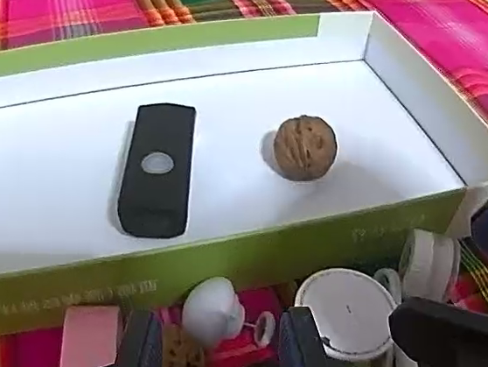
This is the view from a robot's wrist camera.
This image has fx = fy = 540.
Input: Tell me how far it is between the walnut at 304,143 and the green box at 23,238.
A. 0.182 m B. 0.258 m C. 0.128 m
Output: C
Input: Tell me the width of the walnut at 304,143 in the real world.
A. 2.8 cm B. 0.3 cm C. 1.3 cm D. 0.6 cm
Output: A
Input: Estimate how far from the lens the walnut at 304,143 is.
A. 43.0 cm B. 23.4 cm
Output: B
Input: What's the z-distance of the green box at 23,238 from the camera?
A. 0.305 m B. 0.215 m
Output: B
